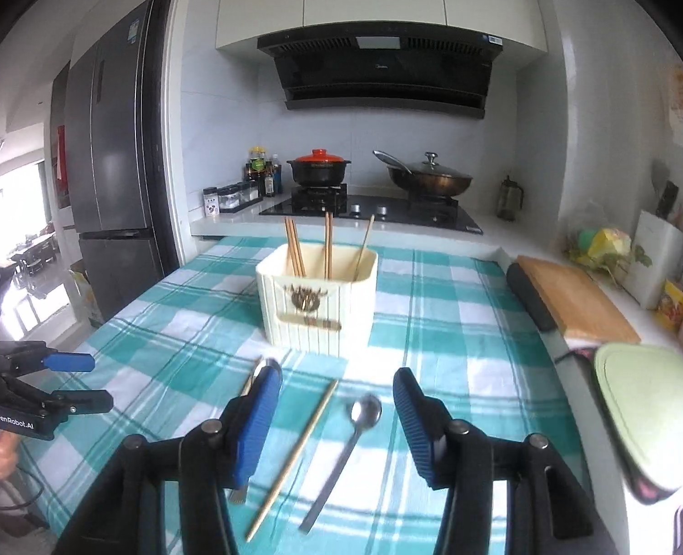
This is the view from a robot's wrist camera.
Could you estimate how far the fridge at column 111, row 164 is from the camera?
0.818m
Measure the lidded wok at column 427, row 177 to the red-lidded pot at column 319, row 167, straight line.
0.392m
Order the wooden board at column 575, row 296 and the small spoon at column 352, row 443 by distance to the camera: which is closest?
the small spoon
How far away from the viewer does the red-lidded pot at column 319, row 167 sit?
0.977m
Which is at a greater distance from the camera, the surface at column 528, row 378 or the lidded wok at column 427, row 177?
the lidded wok at column 427, row 177
Let me know the depth of the cream utensil holder at column 319, row 301.
0.363m
In this picture, how far from the camera is the surface at column 312, row 535?
0.171m
Taking the surface at column 178, row 433 as the reference, how far behind it is the surface at column 170, row 221 in depth?
0.589m
